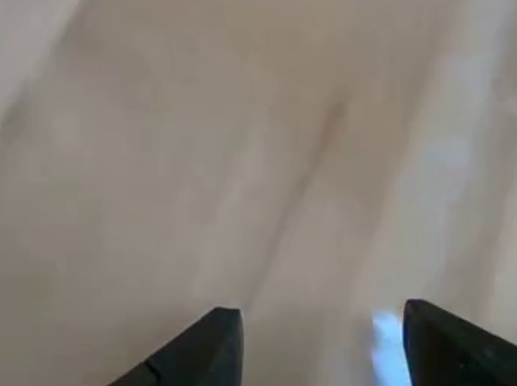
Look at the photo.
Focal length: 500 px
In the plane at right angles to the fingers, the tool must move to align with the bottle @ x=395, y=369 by 2.3 centimeters right and 3.0 centimeters down.
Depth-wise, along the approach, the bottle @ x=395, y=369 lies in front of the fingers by 2.2 centimeters.
